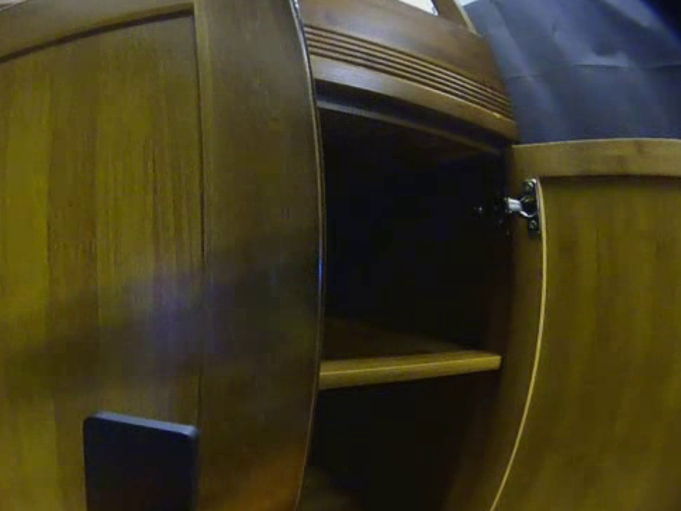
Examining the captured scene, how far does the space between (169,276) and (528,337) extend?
1.100ft

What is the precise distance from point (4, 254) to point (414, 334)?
1.291 feet

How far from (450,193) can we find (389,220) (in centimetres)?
10.5

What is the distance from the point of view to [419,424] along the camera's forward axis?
0.48 m

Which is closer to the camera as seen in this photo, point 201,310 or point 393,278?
point 201,310

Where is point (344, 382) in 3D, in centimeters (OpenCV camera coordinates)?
(0.5, 9.1, 28.4)

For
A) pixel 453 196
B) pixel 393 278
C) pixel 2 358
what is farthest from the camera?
pixel 393 278

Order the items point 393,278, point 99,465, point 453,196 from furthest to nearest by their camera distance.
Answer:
point 393,278
point 453,196
point 99,465

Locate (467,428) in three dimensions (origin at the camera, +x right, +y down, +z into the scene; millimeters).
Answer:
(143, 180, 419)

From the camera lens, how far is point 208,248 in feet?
0.46

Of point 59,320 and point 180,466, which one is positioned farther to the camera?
point 59,320

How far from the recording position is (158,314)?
0.453 ft

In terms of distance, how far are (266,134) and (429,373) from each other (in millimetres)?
248

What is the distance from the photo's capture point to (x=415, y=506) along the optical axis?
45.3 cm

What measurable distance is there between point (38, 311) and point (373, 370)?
22.2 cm

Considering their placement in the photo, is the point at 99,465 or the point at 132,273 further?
the point at 132,273

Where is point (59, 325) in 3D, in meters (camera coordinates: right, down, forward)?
(-0.098, 0.026, 0.134)

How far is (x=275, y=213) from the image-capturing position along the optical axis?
0.14 metres

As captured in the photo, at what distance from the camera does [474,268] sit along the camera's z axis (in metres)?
0.43

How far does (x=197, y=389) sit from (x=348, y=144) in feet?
1.02

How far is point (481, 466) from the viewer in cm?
39.0

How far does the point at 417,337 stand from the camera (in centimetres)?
45.1

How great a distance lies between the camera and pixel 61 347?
5.25 inches
